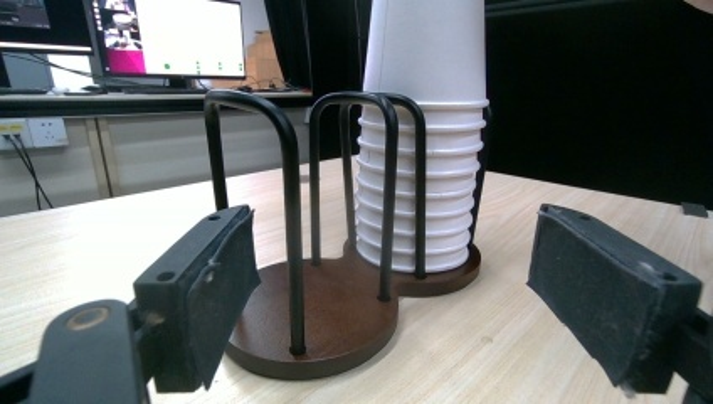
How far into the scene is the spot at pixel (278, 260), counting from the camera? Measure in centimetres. about 29.6 centimetres
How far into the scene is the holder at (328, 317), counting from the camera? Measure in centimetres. about 20.5 centimetres
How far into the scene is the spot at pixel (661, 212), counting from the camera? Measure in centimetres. about 40.7 centimetres
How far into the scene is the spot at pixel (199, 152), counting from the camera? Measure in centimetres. about 152.3 centimetres
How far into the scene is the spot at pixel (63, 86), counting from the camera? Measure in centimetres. about 151.7 centimetres
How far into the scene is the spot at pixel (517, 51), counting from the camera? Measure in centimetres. about 77.6 centimetres
